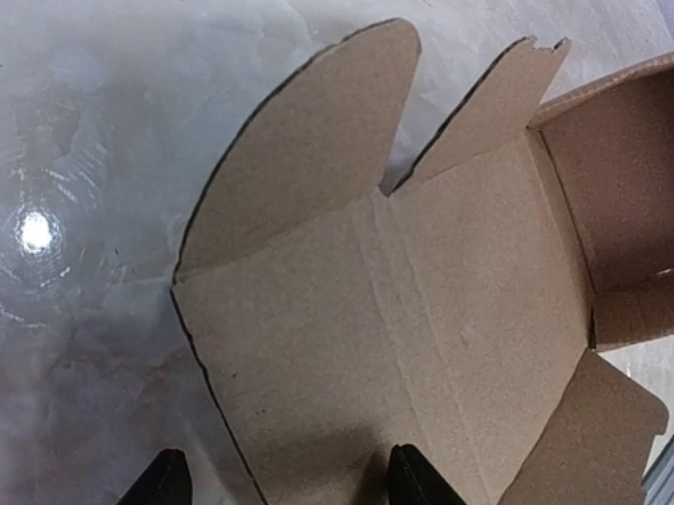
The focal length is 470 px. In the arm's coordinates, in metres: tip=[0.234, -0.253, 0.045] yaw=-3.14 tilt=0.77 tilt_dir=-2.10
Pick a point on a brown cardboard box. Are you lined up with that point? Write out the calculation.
Brown cardboard box: at (447, 285)
Spot straight below the gripper: (229, 434)
Gap right in the image ≈ 0.058 m
Gap up in the image ≈ 0.042 m
Image right, in the arm's axes = (cos(yaw), sin(yaw)) = (cos(-3.14), sin(-3.14)) = (-1.000, -0.002)
Image up, in the arm's axes = (-sin(yaw), cos(yaw)) = (0.002, -1.000)
Move = gap right · image right + gap up · image up = 0.058 · (-1.000, -0.002) + 0.042 · (0.002, -1.000) = (-0.058, -0.042) m
New position = tip + move = (0.234, -0.253) + (-0.058, -0.042) = (0.176, -0.295) m
Length of the move = √((-0.058)² + (-0.042)²) = 0.072 m
Lined up (within 0.02 m)? 0.072 ≥ 0.02, so no
